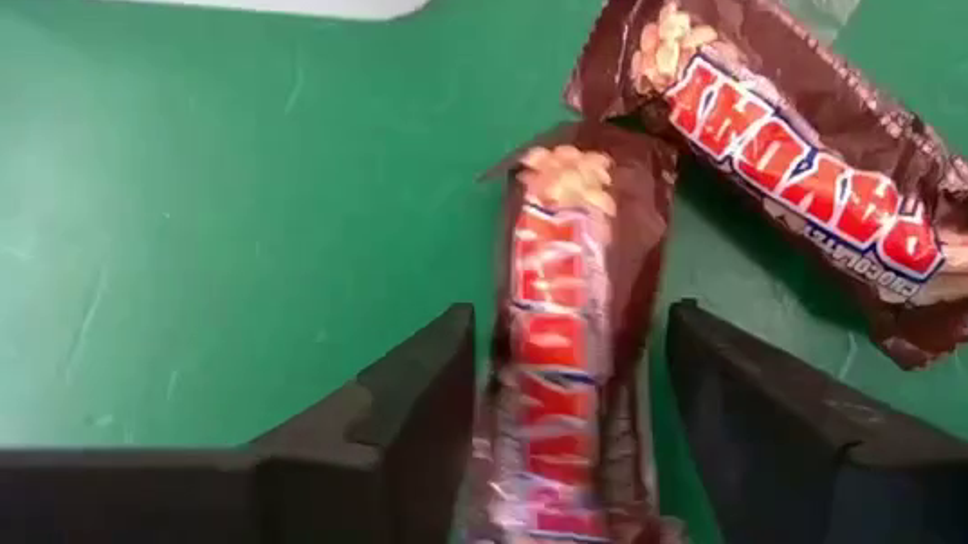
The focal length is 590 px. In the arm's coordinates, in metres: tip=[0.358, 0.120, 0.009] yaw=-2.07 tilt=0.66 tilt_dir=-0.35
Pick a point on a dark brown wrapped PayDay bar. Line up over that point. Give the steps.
Dark brown wrapped PayDay bar: pixel (559, 368)
Where the gripper would land: (574, 327)
Offset right in the picture ≈ -0.002 m
Offset up in the picture ≈ -0.008 m
Picture right, in the arm's axes = (cos(yaw), sin(yaw)) = (cos(-2.07), sin(-2.07)) = (-0.479, -0.878)
Picture up, in the arm's axes = (-sin(yaw), cos(yaw)) = (0.878, -0.479)
Move = offset right * picture right + offset up * picture up = -0.002 * (-0.479, -0.878) + (-0.008) * (0.878, -0.479) = (-0.006, 0.006) m
Goal = tip + move = (0.358, 0.120) + (-0.006, 0.006) = (0.352, 0.126) m
Distance to move = sqrt((-0.006)^2 + 0.006^2) = 0.008 m
Lined up already (within 0.02 m)? 0.008 < 0.02, so yes
